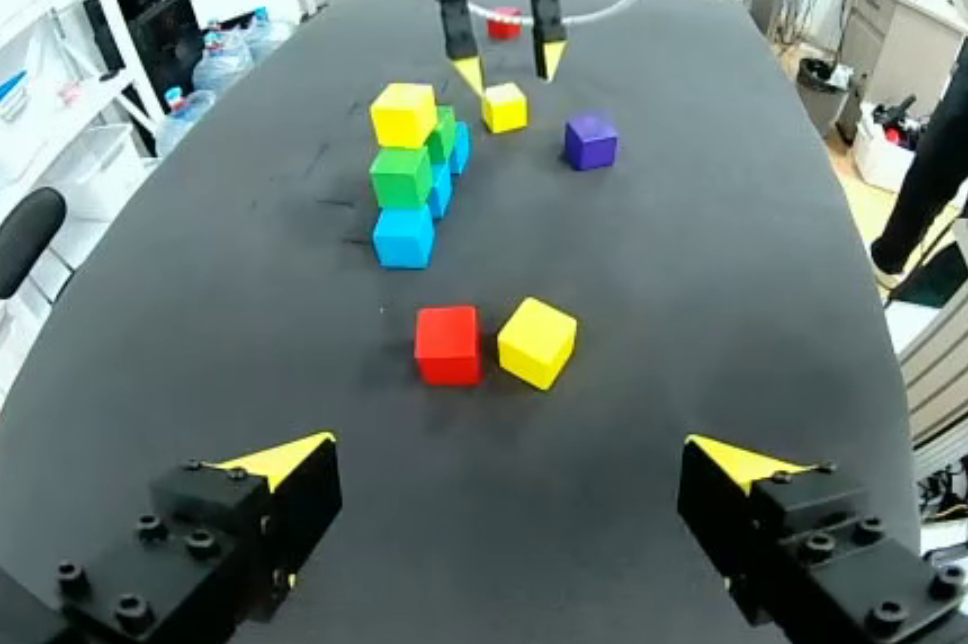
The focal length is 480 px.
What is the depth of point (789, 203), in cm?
33.5
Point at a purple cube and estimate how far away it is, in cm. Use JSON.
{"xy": [588, 133], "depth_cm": 34.4}
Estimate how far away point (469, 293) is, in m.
0.292
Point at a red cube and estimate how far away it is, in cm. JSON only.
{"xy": [449, 338], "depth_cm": 24.0}
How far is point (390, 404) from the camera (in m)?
0.247
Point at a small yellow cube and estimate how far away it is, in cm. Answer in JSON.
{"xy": [503, 102], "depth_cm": 37.8}
